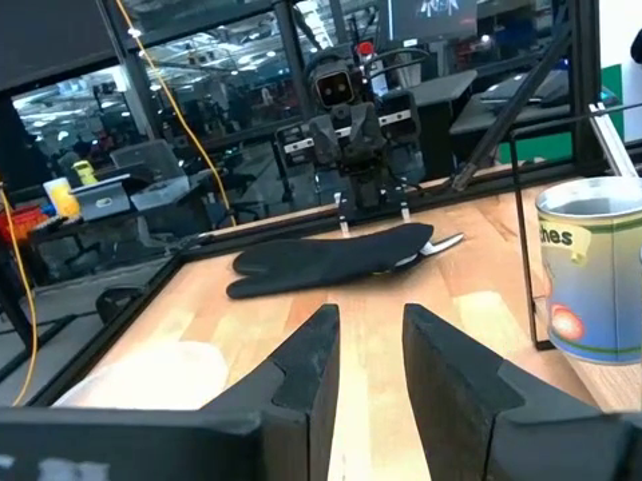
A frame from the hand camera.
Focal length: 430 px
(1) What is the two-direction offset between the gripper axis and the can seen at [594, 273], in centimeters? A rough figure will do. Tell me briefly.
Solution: Go 14 cm right and 4 cm down.
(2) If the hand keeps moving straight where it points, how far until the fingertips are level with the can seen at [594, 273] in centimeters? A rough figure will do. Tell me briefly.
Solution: Approximately 13 cm.
